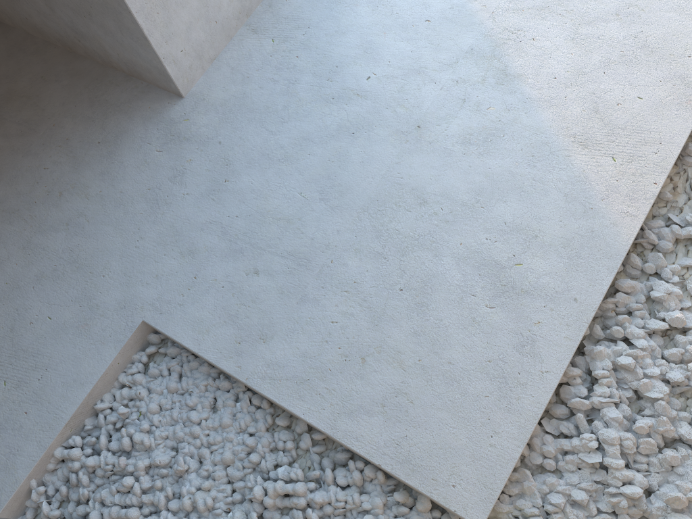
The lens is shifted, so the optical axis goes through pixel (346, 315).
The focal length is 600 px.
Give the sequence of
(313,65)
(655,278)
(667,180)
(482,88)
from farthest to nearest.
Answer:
(313,65) > (482,88) > (667,180) > (655,278)

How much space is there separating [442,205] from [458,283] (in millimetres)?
273

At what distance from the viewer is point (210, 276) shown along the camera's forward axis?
75.8 inches

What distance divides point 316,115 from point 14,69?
1.38 meters

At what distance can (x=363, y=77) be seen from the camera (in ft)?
6.96

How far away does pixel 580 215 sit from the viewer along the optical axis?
1.76m

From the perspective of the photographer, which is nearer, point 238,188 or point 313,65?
point 238,188

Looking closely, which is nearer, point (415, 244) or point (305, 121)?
point (415, 244)

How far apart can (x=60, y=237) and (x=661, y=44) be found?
2.13 m

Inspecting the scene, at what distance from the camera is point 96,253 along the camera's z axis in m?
2.04

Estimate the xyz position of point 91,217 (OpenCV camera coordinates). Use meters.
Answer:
(-0.90, -0.35, 2.11)

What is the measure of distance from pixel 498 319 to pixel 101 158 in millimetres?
1552

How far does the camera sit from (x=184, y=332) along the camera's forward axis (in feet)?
6.11

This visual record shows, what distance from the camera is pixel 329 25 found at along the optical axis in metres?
2.25

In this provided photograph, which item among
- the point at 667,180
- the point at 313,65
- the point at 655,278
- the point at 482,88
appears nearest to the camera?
the point at 655,278

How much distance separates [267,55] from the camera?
2.25 meters

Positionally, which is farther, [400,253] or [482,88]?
[482,88]

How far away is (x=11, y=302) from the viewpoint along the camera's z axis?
2033mm

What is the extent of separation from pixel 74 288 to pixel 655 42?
2.08 meters

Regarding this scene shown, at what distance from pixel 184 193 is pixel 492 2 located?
4.25 ft

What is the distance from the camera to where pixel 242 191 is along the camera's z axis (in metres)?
2.03

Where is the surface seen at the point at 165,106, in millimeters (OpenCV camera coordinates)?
(-681, -790, 2249)

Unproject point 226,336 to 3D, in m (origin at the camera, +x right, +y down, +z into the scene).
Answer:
(-0.37, 0.06, 1.83)
